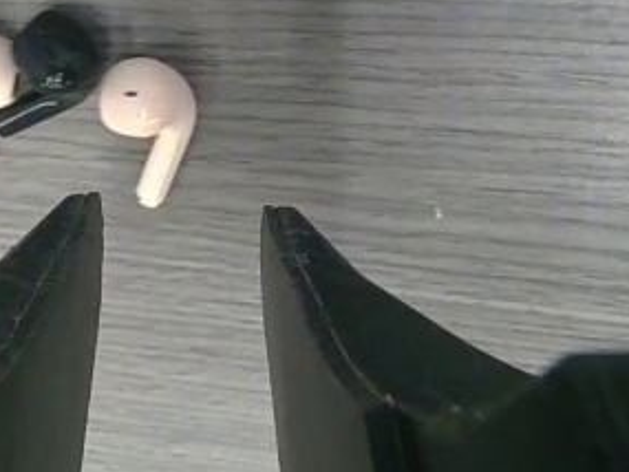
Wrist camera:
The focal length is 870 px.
Of the two, the point at <259, 120> and the point at <592, 373>, the farther is the point at <259, 120>.
Given the point at <396, 217> and the point at <67, 338>, the farther one from the lens is the point at <396, 217>.
Between the point at <47, 237> and the point at <435, 256>, the one that comes first in depth is the point at <47, 237>.
Along the camera's viewing axis, the point at <27, 106> is 6.4 inches out.
